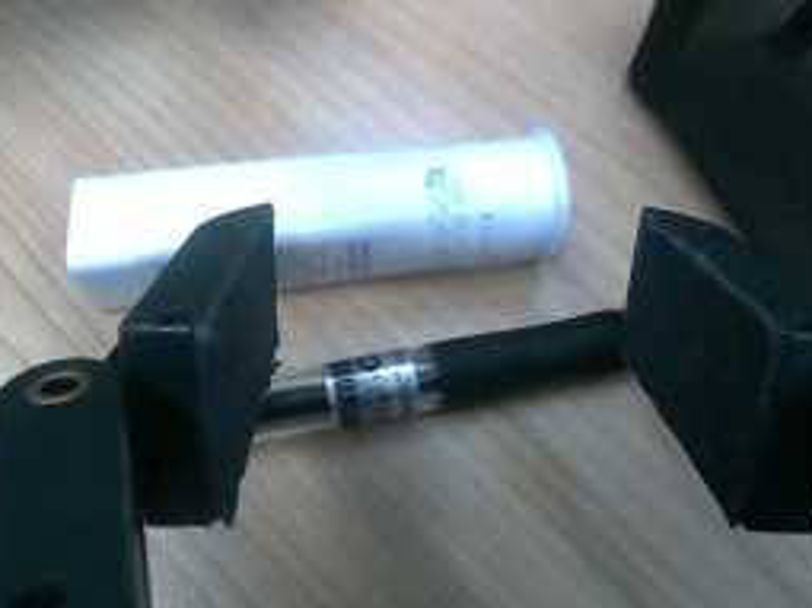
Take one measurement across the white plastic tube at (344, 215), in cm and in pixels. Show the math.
Physical size: about 8.8 cm
Opposite edges: (69, 246), (569, 190)
Size in the image = sqrt((569 - 69)^2 + (246 - 190)^2) = 503 px
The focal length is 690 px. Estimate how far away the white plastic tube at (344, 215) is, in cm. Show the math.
Depth = focal length * physical size / size in the image = 690 * 8.8 / 503 = 12.1 cm
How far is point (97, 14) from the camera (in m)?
0.174
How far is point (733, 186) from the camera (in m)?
0.147
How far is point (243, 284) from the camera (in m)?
0.081
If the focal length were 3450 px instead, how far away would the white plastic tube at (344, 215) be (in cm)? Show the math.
Depth = focal length * physical size / size in the image = 3450 * 8.8 / 503 = 60.4 cm
